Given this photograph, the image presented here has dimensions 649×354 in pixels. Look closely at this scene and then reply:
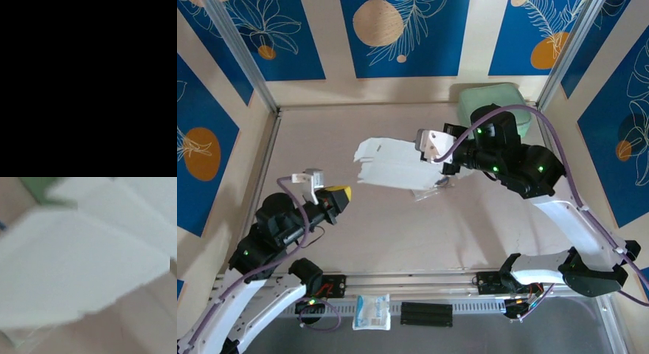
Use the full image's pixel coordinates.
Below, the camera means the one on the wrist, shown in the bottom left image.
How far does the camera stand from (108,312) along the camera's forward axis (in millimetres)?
592

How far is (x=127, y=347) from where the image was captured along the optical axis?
0.560m

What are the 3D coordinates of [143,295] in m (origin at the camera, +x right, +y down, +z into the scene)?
(0.121, 0.065, 0.695)

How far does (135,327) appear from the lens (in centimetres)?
60.8

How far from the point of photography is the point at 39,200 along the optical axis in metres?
0.699

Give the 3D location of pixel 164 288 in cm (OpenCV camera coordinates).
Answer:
(18.6, 5.5, 76.9)

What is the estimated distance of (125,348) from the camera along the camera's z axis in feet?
1.823

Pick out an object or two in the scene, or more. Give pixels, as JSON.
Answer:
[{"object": "card", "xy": [77, 263]}]

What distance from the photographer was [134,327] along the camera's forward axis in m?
0.608

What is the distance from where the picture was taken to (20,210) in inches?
25.49

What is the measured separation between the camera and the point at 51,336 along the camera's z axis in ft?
1.572
